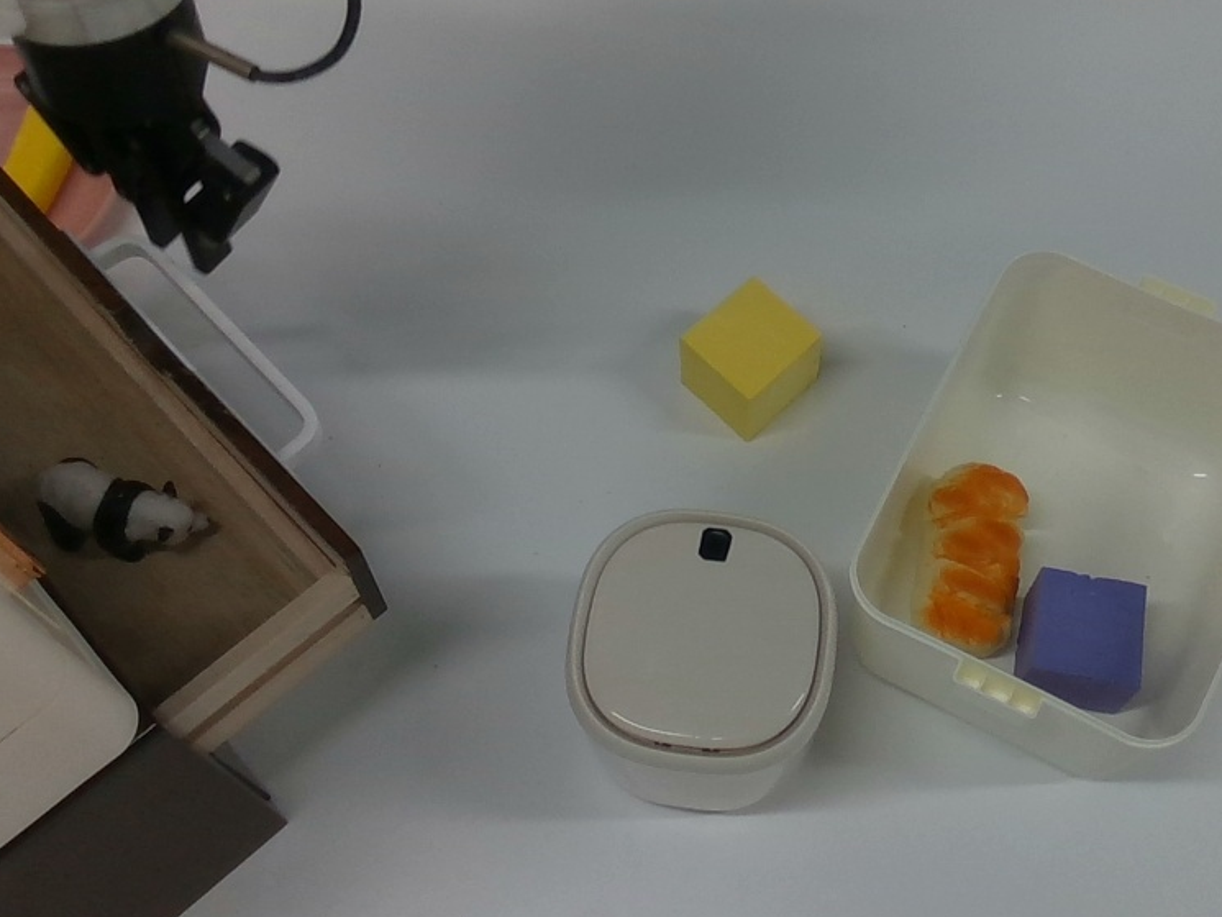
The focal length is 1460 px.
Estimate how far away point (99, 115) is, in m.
0.61
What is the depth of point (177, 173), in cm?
67.3
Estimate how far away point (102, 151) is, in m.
0.68
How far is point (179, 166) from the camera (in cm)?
66.4
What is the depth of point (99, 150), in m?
0.68
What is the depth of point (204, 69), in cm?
64.0
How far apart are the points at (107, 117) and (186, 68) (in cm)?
3.8
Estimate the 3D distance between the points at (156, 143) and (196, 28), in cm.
6.3
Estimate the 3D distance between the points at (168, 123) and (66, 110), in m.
0.04
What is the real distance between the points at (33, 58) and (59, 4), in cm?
5.2
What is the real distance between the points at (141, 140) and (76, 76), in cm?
5.8
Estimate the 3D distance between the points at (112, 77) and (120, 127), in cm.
2.9
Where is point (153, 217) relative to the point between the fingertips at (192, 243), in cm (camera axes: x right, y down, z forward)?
-1.2, -1.1, -1.9
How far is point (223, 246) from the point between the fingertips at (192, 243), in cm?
2.5
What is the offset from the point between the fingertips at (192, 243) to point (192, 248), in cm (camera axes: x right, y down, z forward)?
1.0, 0.6, -2.5
